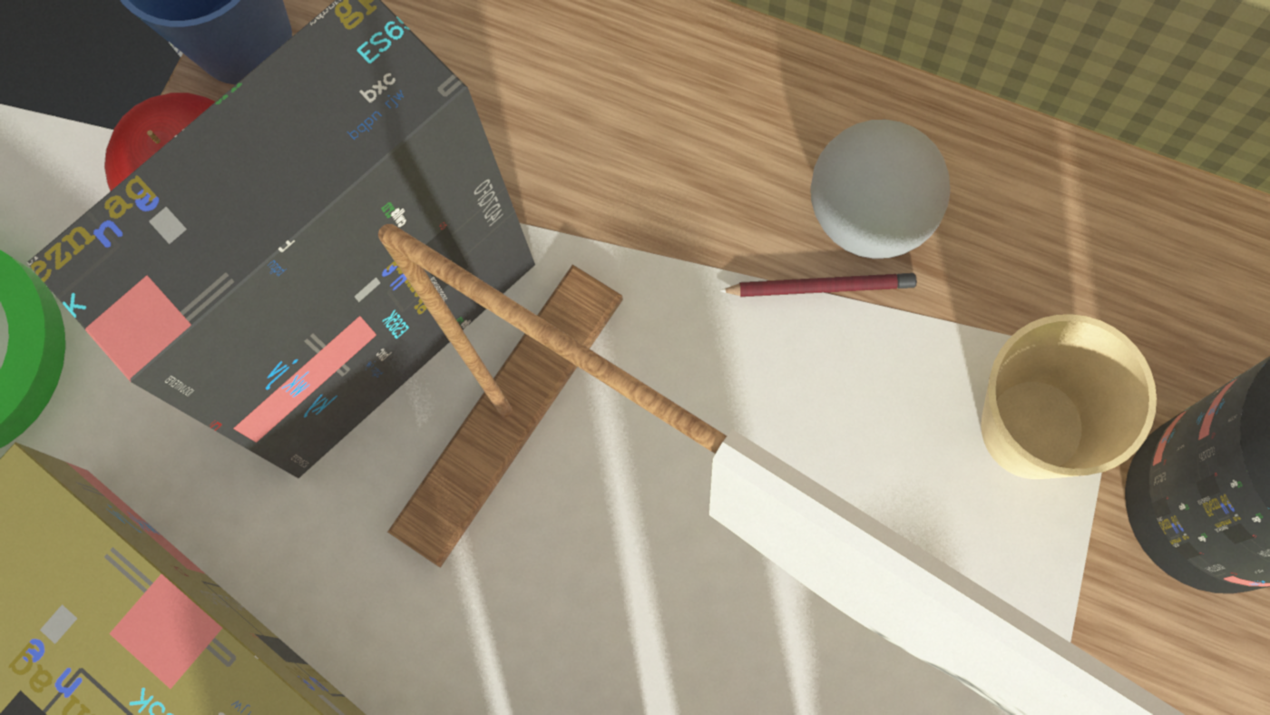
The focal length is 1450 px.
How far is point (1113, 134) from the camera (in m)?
1.030
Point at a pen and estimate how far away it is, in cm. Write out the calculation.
Position in the image: (823, 285)
Edge pixels: (720, 290), (916, 280)
Apparent size = sqrt((916 - 720)^2 + (290 - 280)^2) = 196 px
Actual size ≈ 9.7 cm
Depth = focal length * actual size / apparent size = 1450 * 9.7 / 196 = 71.8 cm
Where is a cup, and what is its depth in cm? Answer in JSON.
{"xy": [1067, 399], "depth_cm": 70.2}
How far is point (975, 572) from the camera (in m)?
0.688
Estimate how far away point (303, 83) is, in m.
0.529
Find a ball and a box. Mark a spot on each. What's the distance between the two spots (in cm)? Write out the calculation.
Ball: at (880, 189), depth ≈ 66.9 cm
Box: at (288, 241), depth ≈ 51.5 cm
Difference across the image ≈ 24.0 cm
Depth difference = 66.9 - 51.5 = 15.4 cm
Total distance = sqrt(difference across the image^2 + depth difference^2) = sqrt(24.0^2 + 15.4^2) = 28.5 cm
